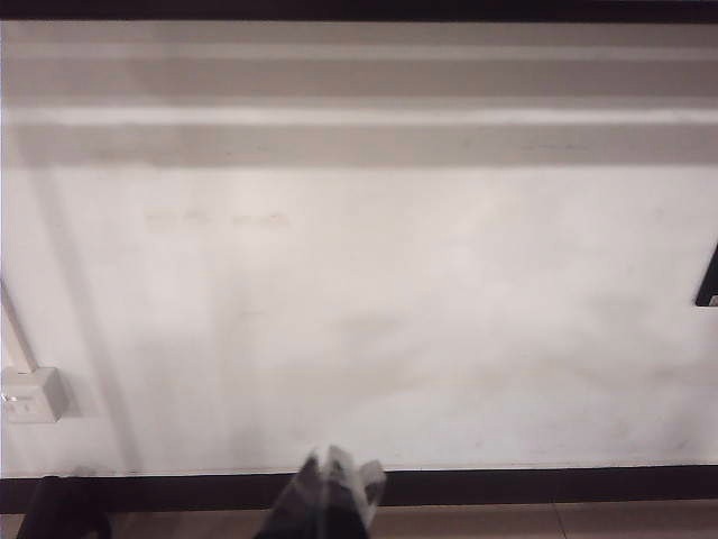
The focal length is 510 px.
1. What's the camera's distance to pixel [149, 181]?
58.1 cm or so.
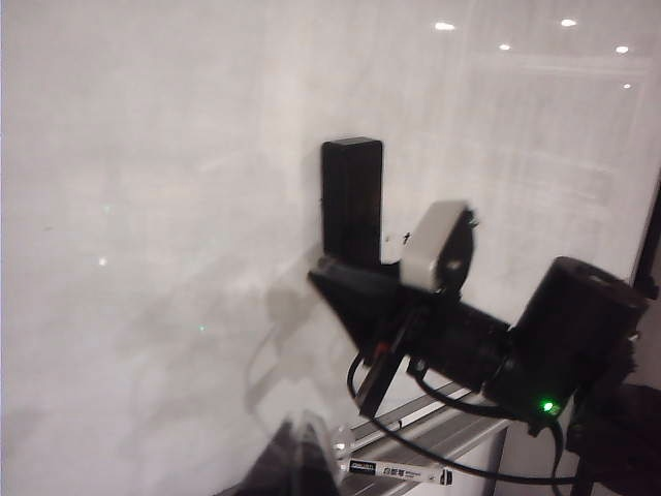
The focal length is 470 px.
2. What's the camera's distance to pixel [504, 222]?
62.6 cm or so.
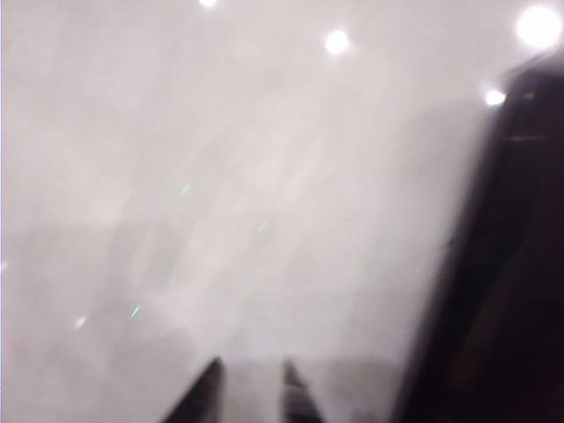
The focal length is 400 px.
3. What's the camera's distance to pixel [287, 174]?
14.4 cm or so.
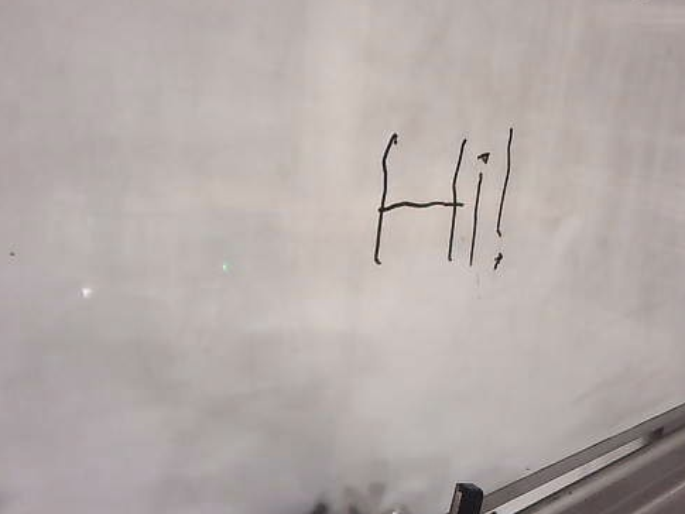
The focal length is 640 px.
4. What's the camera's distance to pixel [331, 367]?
43.3 cm or so.
